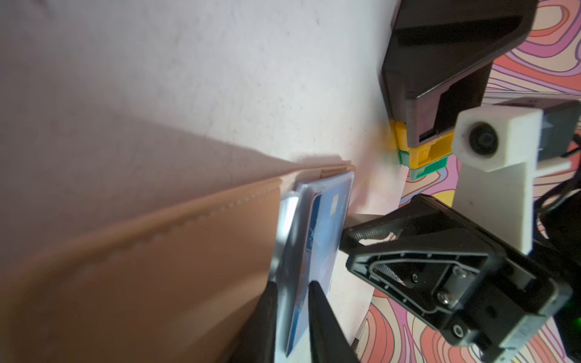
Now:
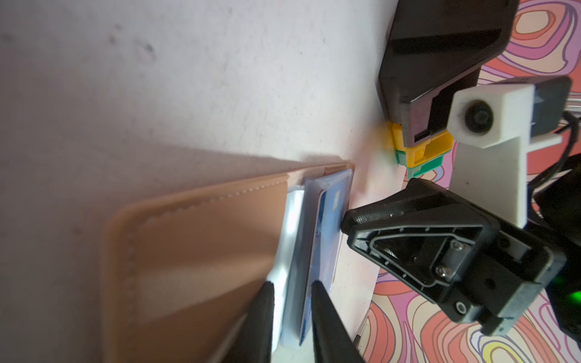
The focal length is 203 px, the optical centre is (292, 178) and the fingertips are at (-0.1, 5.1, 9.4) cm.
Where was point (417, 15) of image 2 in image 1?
[426, 1]
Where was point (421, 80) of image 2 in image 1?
[428, 74]
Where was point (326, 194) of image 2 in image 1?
[321, 198]
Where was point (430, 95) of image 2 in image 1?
[438, 91]
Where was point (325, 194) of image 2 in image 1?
[320, 198]
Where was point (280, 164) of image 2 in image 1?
[264, 165]
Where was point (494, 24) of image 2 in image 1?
[514, 11]
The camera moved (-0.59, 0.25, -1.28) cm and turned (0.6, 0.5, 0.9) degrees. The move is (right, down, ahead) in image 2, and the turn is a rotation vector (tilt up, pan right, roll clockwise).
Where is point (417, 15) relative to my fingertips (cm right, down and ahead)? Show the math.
In image 1: (426, 1)
Lens distortion: small
Corrected for the turn = (426, 1) rotated by (-0.6, -0.5, -0.9) degrees = (420, 4)
Disparity in y = 4 − 15 = -11 px
Pixels from centre = 4 − 178 = -174 px
Depth = (focal length × move down − pixels from centre × move ahead) ÷ disparity = (203 × 0.25 − (-174) × (-1.28)) ÷ (-11) = (50.75 − 222.72) ÷ (-11) = -171.97 ÷ (-11) = 15.6 cm
Right of the camera ≈ 9.6 cm
Down from the camera ≈ -11.8 cm
Offset = (right, down, depth) − fingertips = (9.6, -11.8, 15.6) − (-0.1, 5.1, 9.4) = (9.7, -16.9, 6.2) cm
If I closed now, would that point be between the fingertips? no
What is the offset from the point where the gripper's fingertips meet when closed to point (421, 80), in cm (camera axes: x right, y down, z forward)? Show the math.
In image 1: (428, 74)
Lens distortion: small
Corrected for the turn = (428, 74) rotated by (-0.6, -0.5, -0.9) degrees = (423, 75)
Disparity in y = 75 − 80 = -5 px, too small to triangulate
Estimated depth ≈ 15.3 cm
Right of the camera ≈ 9.7 cm
Down from the camera ≈ -7.0 cm
Offset = (right, down, depth) − fingertips = (9.7, -7.0, 15.3) − (-0.1, 5.1, 9.4) = (9.8, -12.1, 5.9) cm
If I closed now, would that point be between the fingertips? no
